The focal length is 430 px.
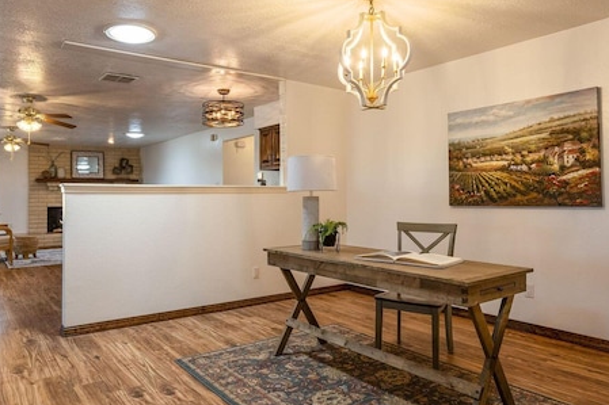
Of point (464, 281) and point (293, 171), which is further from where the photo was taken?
point (293, 171)

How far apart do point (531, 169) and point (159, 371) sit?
10.8 feet

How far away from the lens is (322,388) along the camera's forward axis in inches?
100

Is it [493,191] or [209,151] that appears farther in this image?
[209,151]

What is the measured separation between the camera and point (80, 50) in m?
3.64

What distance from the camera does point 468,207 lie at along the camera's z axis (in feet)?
14.0

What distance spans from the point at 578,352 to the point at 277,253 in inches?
91.5

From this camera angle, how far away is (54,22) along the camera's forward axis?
304 cm

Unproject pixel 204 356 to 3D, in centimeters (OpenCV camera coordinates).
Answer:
(-71, 109, 299)

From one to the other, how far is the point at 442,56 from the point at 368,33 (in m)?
1.25

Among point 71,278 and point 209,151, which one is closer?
point 71,278

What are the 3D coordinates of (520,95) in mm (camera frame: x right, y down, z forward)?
(1791, -900, 3921)

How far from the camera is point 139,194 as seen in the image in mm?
3854

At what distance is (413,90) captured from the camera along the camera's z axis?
15.4 feet

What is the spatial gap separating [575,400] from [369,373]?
110 cm

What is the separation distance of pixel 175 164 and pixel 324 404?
7805 mm

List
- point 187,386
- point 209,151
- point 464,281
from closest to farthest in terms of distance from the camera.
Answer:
point 464,281, point 187,386, point 209,151

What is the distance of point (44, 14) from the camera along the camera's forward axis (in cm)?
289

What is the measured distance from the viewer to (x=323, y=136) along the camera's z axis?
5.08 metres

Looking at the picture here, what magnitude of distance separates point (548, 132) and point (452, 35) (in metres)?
1.09

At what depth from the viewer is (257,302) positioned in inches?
179

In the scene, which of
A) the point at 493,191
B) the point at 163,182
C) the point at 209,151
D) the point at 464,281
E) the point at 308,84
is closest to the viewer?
the point at 464,281

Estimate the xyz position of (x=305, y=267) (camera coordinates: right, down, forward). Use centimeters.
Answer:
(0, 42, 279)
